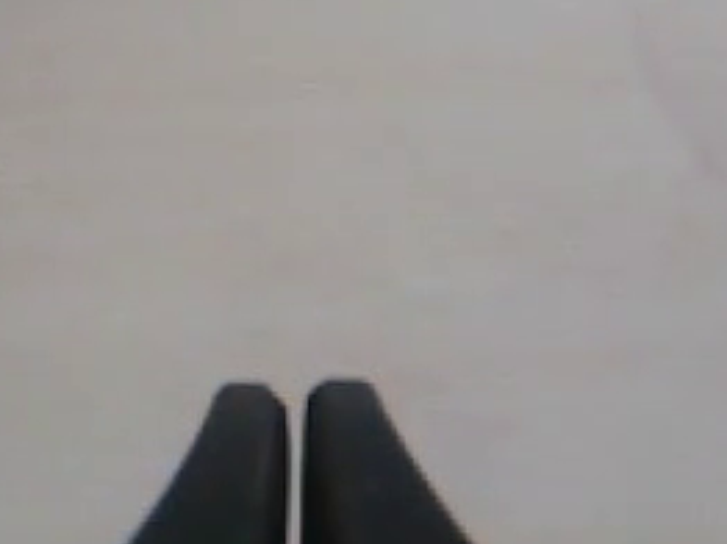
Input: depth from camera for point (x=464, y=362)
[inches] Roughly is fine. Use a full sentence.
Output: The distance between the lens and point (x=464, y=362) is 15 inches.
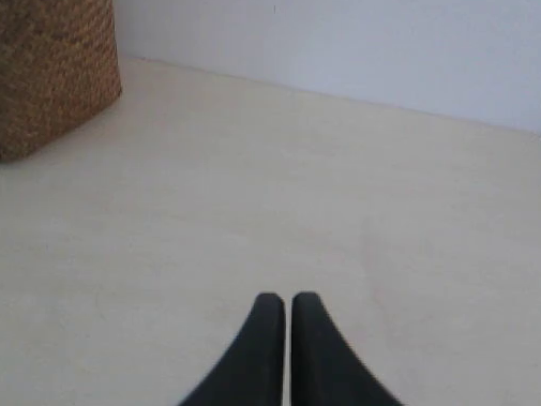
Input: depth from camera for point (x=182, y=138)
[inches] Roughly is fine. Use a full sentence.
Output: The distance between the lens and point (x=182, y=138) is 23 inches.
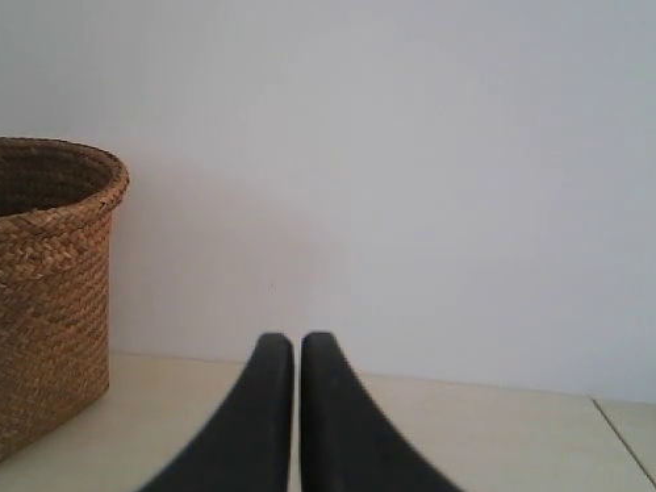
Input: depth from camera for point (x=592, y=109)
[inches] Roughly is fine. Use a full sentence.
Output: The distance between the lens and point (x=592, y=109) is 25 inches.
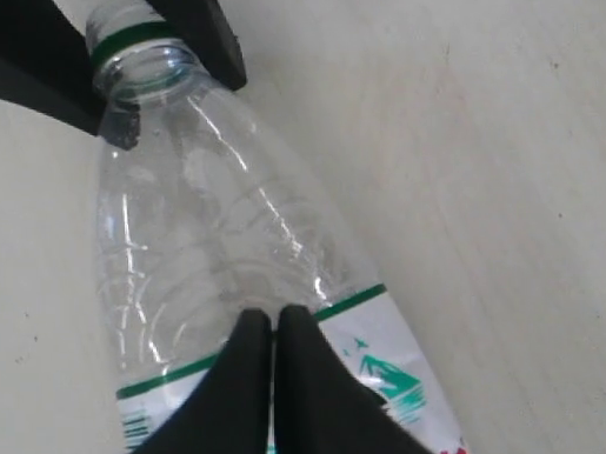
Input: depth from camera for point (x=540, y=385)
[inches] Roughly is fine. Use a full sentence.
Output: The distance between the lens and point (x=540, y=385) is 6 inches.
